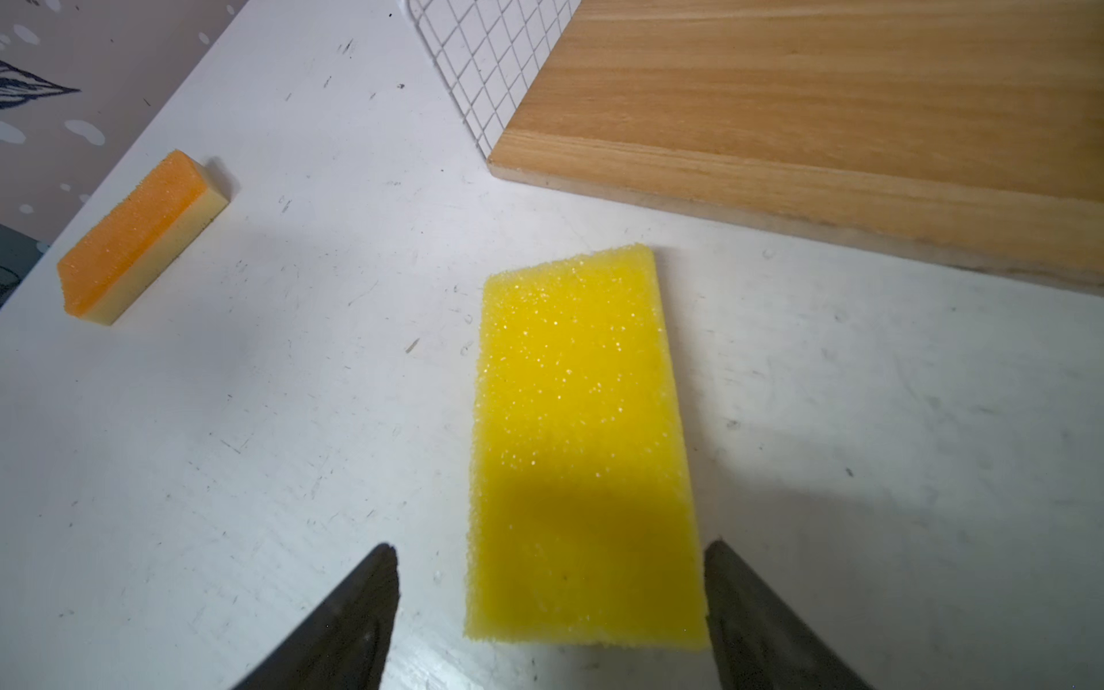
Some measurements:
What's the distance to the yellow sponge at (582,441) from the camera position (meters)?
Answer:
Around 0.115m.
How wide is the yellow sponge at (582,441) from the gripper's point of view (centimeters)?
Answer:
6.5cm
